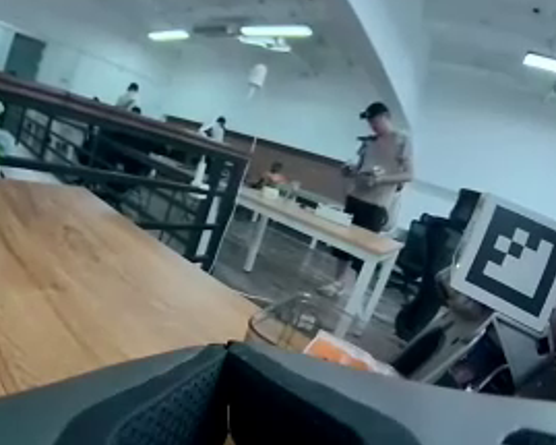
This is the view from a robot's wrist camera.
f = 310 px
The spot at pixel x=344, y=139 sits 4.79 m from the camera.
Of the spot at pixel x=323, y=288 and the spot at pixel x=273, y=247, the more remote from the camera is the spot at pixel x=273, y=247.
Between the spot at pixel x=424, y=270 and the spot at pixel x=371, y=21, the one closer to the camera is the spot at pixel x=424, y=270.
